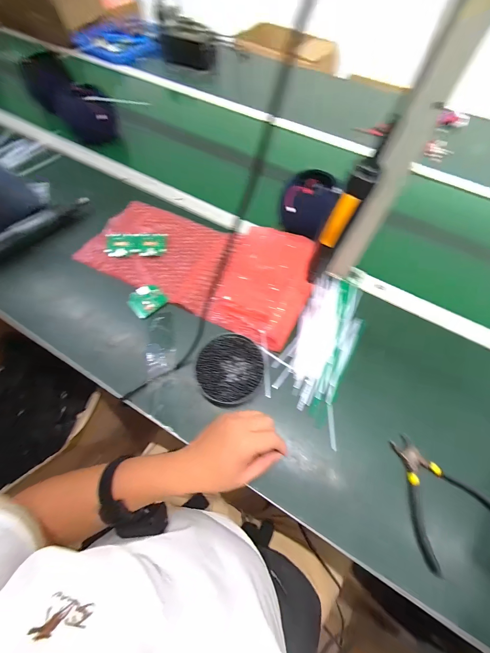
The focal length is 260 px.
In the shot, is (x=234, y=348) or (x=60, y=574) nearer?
(x=60, y=574)

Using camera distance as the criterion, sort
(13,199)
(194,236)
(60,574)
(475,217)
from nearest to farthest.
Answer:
(60,574) → (194,236) → (13,199) → (475,217)

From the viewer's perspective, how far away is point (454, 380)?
43.8cm

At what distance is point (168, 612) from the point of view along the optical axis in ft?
0.787

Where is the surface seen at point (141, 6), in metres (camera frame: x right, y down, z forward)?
(-0.405, -1.249, 1.022)

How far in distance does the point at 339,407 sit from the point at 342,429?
41mm

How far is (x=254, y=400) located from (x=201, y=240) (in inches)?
13.48

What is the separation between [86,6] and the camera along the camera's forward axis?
3.070ft

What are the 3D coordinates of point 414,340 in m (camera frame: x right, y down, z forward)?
(0.309, 0.025, 0.478)

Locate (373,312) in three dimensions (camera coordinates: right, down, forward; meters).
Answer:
(0.248, -0.028, 0.504)

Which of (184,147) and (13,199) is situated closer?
(13,199)

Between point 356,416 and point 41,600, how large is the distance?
0.476m

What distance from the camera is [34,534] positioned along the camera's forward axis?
285mm

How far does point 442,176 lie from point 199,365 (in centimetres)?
82.0

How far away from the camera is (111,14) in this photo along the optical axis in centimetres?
97.1

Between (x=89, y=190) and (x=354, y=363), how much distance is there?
2.839ft

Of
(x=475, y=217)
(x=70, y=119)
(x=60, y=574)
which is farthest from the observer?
(x=70, y=119)

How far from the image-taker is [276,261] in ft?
1.637

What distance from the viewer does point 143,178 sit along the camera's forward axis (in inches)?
23.32

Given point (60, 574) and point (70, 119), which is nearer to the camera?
point (60, 574)

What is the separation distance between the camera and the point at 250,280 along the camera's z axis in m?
0.477

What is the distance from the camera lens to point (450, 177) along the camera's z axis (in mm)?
708

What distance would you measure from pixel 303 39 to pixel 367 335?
2.075 metres
